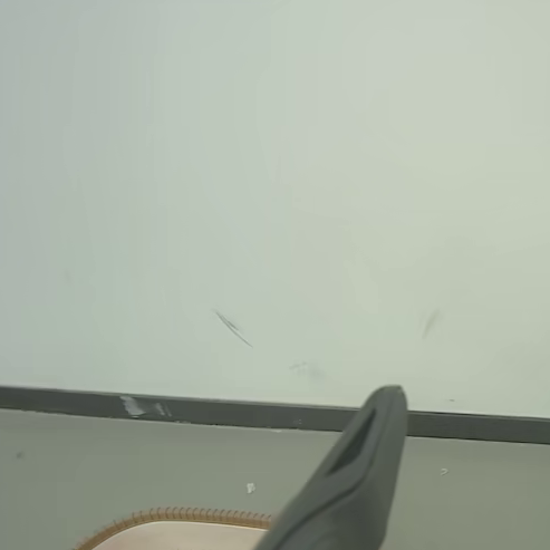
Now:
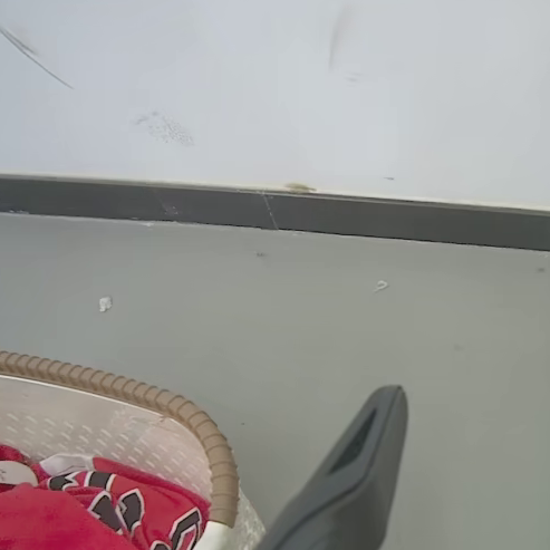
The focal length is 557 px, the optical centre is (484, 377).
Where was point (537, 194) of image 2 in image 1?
[549, 408]
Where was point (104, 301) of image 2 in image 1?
[250, 486]
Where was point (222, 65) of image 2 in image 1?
[353, 337]
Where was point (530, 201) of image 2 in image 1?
[544, 412]
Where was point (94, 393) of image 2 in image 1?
hidden
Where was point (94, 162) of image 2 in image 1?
[249, 390]
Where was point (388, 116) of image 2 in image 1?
[453, 364]
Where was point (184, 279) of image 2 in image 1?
[304, 469]
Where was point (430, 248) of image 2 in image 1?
[475, 444]
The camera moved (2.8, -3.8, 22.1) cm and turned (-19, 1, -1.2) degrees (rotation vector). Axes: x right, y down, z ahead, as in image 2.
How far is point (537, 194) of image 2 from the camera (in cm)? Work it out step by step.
Same point in image 1: (549, 408)
Lens distortion: small
Without the rotation = (549, 408) rotated by (19, -1, 1.2) degrees = (543, 221)
Parallax in y = 221 - 194 = 27 px
Pixels from centre = 221 - 377 = -156 px
Depth = (focal length * move down - pixels from centre * move ahead) / parallax = (557 * (-3.8) - (-156) * 22.1) / 27 = (-2116.6 - (-3447.6)) / 27 = 1331 / 27 = 49.3 cm
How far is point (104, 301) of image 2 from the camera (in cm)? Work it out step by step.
Same point in image 1: (250, 486)
Lens distortion: too large to triangulate
Estimated depth: about 50.7 cm
